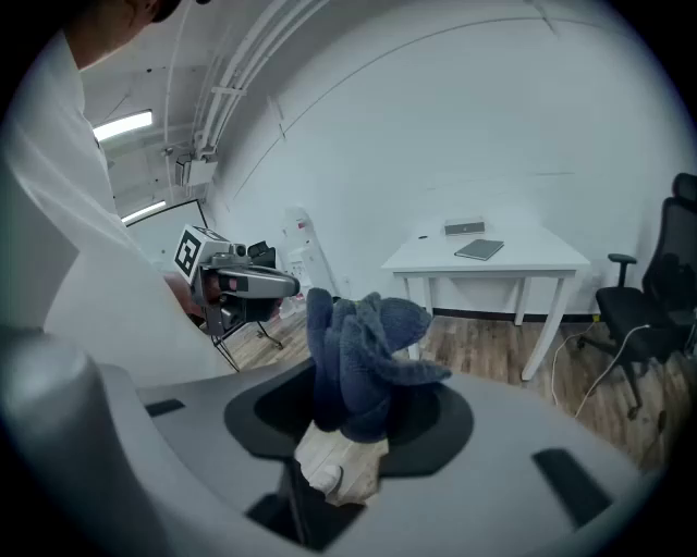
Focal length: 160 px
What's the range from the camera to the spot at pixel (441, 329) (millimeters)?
1248 mm or so.
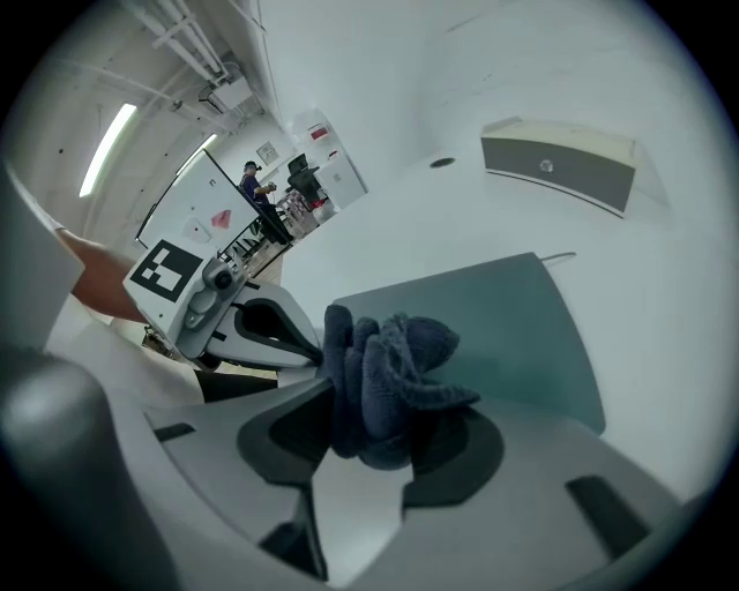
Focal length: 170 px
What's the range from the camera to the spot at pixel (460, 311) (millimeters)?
127 mm or so.
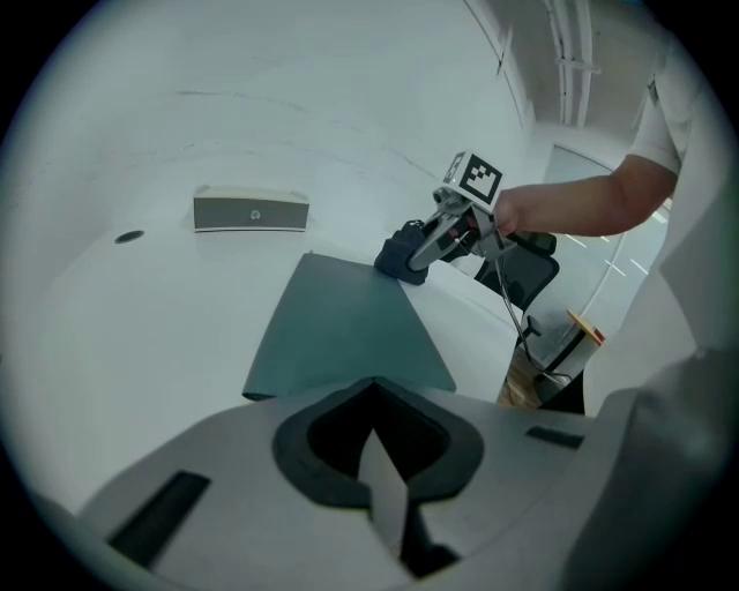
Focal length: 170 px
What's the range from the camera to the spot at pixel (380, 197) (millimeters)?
629 mm or so.
